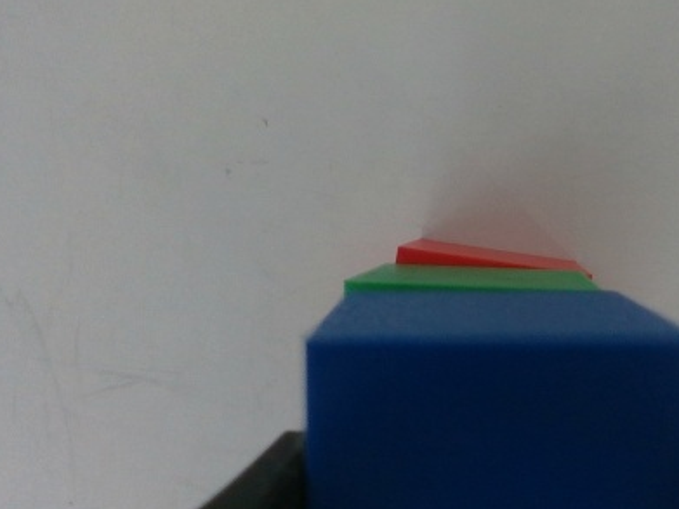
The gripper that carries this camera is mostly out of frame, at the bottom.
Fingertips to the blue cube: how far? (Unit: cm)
around 2.2cm
